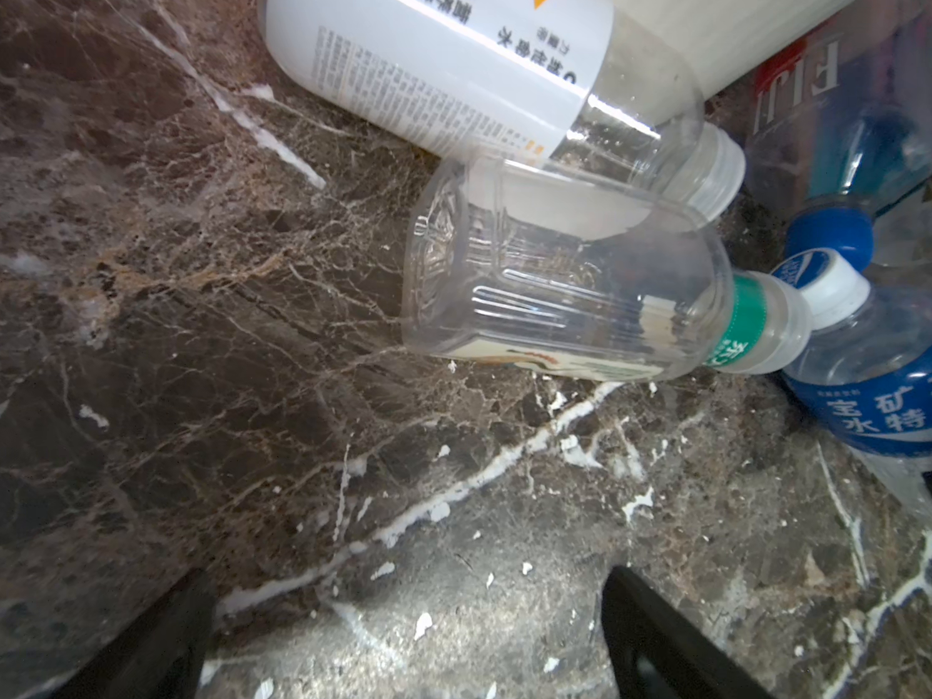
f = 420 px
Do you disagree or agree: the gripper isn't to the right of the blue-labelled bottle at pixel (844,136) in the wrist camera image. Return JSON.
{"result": "agree"}
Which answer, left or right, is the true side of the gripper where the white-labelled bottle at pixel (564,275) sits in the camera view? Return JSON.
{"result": "right"}
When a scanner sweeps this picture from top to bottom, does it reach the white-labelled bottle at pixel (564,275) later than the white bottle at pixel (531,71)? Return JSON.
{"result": "yes"}
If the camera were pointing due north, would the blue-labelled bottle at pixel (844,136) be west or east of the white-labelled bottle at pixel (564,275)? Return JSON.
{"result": "east"}
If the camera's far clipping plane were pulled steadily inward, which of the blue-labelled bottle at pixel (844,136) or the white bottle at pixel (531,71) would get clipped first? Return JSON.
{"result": "the blue-labelled bottle"}
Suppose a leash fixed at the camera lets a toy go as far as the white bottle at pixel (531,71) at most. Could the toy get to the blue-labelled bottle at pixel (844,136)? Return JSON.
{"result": "no"}
